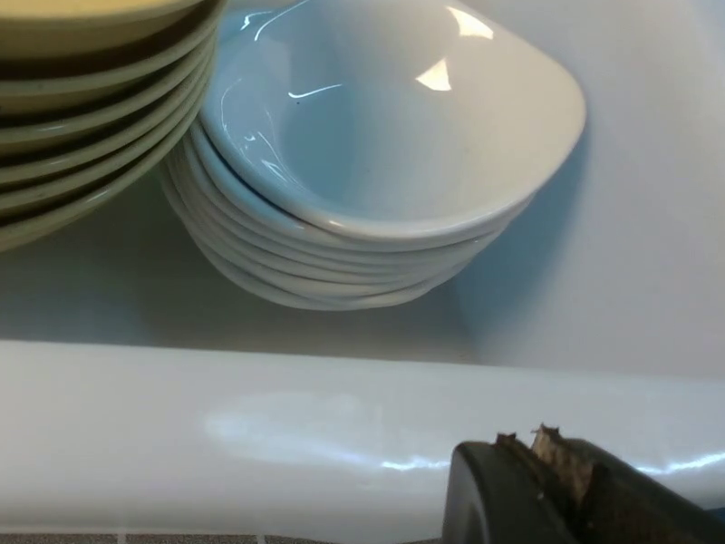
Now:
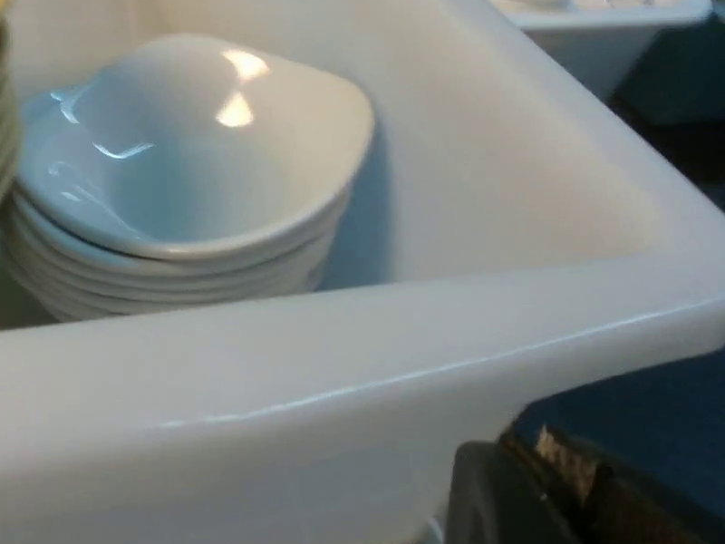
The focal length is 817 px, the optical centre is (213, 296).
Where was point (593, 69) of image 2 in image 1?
out of view
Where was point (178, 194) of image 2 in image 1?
[352, 150]
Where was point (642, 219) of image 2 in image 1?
out of view
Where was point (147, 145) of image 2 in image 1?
[329, 86]
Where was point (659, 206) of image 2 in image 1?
out of view
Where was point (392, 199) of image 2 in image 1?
[578, 213]
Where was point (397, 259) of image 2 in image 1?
[564, 276]
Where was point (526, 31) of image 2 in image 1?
out of view
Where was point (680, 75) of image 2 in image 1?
out of view
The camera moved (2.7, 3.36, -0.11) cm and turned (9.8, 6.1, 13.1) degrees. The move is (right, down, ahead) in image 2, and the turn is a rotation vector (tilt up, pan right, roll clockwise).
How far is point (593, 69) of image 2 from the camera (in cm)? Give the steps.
In image 1: out of view, so can't triangulate
Estimated depth ≈ 44.7 cm
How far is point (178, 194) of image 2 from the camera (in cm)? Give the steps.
In image 1: (352, 150)
Lens distortion: small
Corrected for the turn = (352, 150) rotated by (-9.8, -6.1, -13.1) degrees = (243, 274)
Disparity in y = 274 - 194 = 80 px
Pixels from centre = 274 - 296 = -22 px
Depth = (focal length · move down - pixels from centre · move ahead) / disparity = (817 · 3.36 - (-22) · (-0.11)) / 80 = (2745.12 - 2.42) / 80 = 2742.7 / 80 = 34.3 cm
